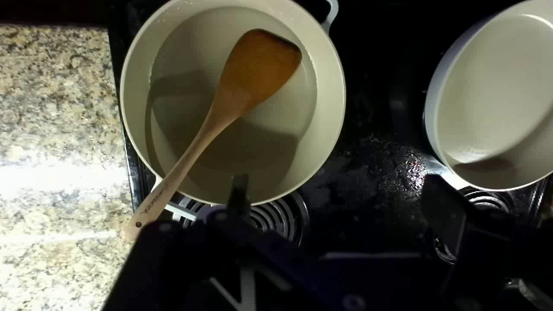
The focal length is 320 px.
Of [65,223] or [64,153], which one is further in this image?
[65,223]

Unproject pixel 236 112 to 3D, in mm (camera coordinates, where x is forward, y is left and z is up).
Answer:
(410, 55, 56)

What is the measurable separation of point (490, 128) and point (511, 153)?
0.065m

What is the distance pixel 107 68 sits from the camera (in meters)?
0.473

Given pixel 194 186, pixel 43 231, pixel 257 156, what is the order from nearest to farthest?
pixel 194 186
pixel 257 156
pixel 43 231

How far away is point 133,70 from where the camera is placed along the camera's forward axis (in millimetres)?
343

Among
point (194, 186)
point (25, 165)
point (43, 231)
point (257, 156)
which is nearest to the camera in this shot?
point (194, 186)

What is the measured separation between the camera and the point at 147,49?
353 millimetres

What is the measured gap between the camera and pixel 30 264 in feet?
1.831

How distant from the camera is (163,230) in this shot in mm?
105

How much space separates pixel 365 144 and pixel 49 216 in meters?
0.543

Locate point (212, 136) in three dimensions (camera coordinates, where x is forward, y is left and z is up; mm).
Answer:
(385, 80, 24)

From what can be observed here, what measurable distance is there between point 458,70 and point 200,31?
1.274 ft

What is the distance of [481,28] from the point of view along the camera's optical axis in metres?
0.423

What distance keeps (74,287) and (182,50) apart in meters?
0.492

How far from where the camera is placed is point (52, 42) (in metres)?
0.451

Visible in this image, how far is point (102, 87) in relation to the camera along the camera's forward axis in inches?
18.95

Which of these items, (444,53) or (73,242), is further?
(73,242)

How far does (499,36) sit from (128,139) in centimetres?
57.3

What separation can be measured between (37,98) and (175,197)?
0.248 meters

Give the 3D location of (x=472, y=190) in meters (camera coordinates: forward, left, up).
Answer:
(0.584, -0.357, -0.063)

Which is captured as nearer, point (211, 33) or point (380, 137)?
point (211, 33)

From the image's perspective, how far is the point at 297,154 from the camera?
1.440 ft
